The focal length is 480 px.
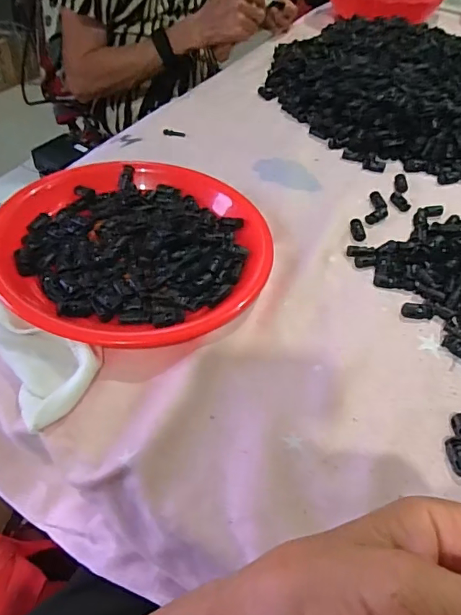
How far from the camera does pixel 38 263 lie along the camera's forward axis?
0.436 metres

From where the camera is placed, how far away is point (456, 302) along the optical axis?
0.441m

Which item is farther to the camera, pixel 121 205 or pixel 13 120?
pixel 13 120

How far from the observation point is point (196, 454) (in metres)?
0.336

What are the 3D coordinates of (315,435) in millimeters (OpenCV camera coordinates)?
(63, 95, 355)

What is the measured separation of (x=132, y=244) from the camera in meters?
0.461

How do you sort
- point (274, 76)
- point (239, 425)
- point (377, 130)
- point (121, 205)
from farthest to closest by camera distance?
1. point (274, 76)
2. point (377, 130)
3. point (121, 205)
4. point (239, 425)

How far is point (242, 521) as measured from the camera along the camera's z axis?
30.8 cm

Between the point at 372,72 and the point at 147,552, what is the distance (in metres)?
0.631

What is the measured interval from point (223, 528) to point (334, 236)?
314 millimetres

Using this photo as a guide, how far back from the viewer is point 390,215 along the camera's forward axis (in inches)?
21.11

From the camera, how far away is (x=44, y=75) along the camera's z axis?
889 millimetres

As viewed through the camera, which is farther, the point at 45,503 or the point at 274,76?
the point at 274,76

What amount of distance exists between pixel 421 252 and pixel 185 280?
234mm

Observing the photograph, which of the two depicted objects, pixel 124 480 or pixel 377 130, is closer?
pixel 124 480

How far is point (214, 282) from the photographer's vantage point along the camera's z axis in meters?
0.439

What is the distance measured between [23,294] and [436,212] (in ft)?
1.430

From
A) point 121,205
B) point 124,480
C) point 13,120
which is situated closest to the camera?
point 124,480

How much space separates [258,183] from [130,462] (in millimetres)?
362

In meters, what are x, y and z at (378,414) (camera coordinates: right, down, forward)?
(0.115, 0.083, 0.373)

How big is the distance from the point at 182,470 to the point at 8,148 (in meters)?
1.699

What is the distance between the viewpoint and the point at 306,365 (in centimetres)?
39.6

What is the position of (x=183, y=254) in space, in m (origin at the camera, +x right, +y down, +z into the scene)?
(-0.045, -0.050, 0.458)
